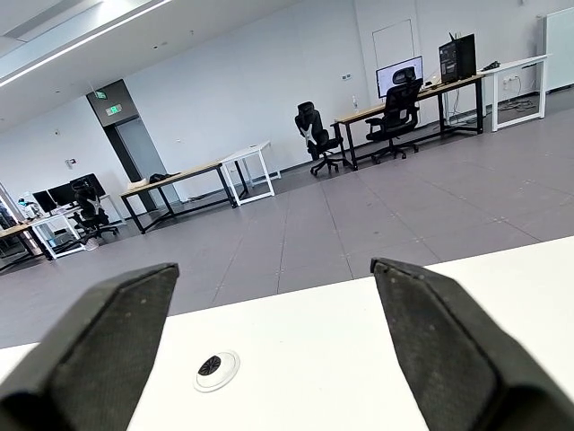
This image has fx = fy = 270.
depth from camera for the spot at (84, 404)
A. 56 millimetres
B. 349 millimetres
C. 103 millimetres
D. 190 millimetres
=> A.
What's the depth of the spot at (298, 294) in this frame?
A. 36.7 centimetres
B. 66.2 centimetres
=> A.
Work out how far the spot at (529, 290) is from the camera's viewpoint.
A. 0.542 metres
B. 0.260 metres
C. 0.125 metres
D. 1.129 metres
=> B.
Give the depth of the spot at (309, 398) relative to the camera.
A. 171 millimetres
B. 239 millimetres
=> B.
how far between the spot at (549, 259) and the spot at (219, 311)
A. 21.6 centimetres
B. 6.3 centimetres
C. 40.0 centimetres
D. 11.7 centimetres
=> C.
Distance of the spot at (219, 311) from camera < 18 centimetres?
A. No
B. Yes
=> A.
